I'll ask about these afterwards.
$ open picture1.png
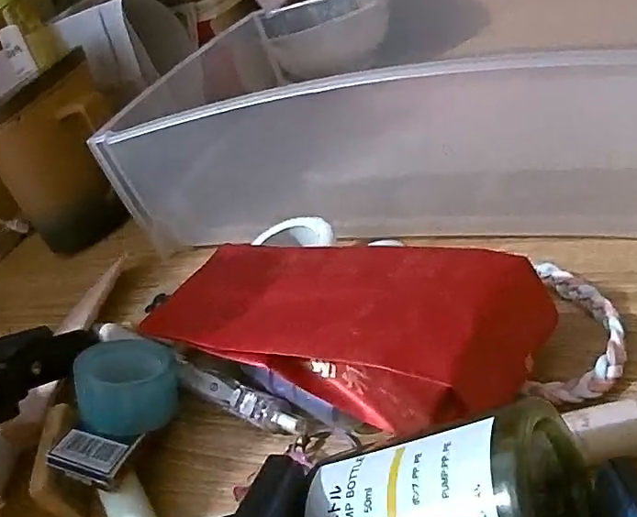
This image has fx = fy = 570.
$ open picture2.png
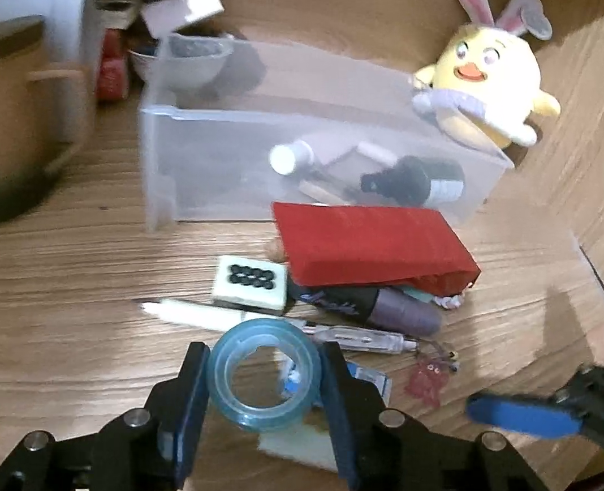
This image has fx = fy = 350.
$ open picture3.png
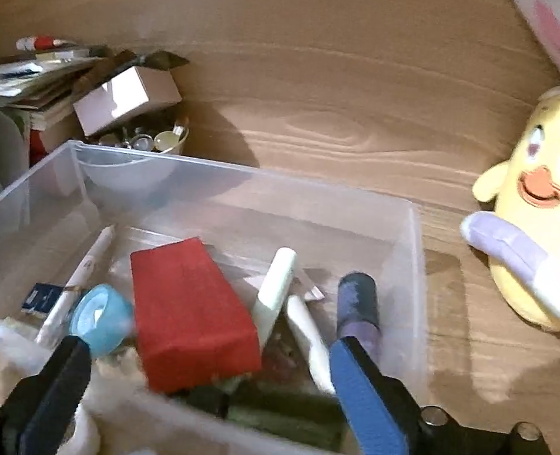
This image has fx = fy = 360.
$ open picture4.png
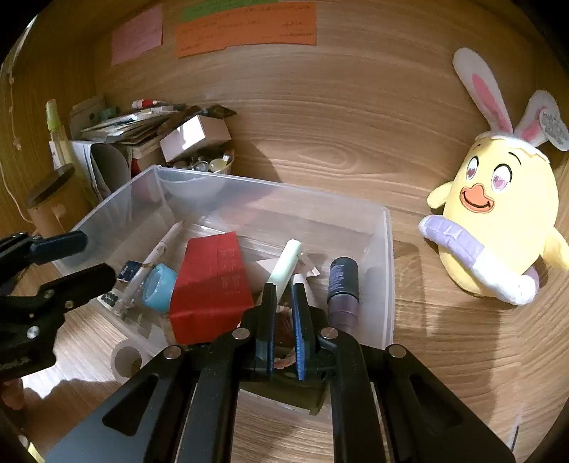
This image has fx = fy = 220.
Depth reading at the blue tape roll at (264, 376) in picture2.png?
It's about 0.149 m away.
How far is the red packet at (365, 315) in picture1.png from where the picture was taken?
0.152 m from the camera.
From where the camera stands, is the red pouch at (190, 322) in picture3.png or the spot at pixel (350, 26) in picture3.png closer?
It's the red pouch at (190, 322) in picture3.png.
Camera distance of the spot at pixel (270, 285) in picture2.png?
Close to 0.165 m.
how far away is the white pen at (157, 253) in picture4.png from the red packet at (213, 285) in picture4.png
0.092 m
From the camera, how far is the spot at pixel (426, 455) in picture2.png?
That's 0.063 m.
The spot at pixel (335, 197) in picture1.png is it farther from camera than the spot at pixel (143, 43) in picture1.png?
No
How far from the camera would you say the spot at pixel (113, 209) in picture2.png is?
Looks like 0.193 m.
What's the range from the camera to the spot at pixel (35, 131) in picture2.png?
0.148 m from the camera.
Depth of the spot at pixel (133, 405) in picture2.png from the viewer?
Roughly 0.121 m.
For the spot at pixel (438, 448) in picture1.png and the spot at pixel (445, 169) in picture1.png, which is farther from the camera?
Probably the spot at pixel (445, 169) in picture1.png.
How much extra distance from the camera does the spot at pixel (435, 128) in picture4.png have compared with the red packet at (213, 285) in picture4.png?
I'd say 0.051 m.
